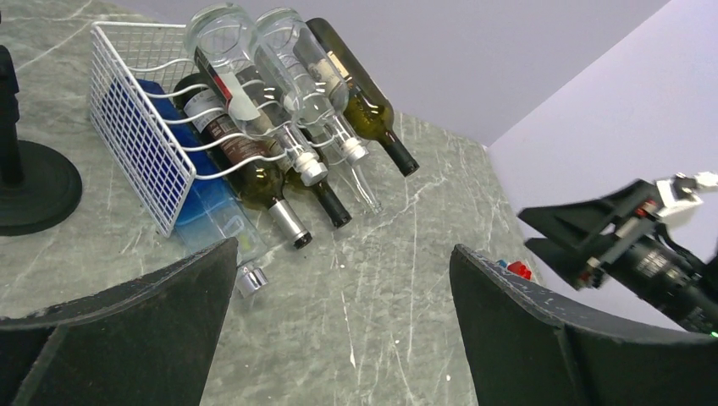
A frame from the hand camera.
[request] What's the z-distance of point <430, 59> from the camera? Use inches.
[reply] 32.7 inches
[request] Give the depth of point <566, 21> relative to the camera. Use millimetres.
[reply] 805 millimetres
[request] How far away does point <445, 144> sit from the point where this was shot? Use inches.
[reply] 39.3 inches
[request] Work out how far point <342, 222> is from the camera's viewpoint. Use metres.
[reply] 0.570 metres
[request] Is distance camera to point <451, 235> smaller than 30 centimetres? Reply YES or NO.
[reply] NO
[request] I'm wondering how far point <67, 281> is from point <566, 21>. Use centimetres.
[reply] 100.5 centimetres
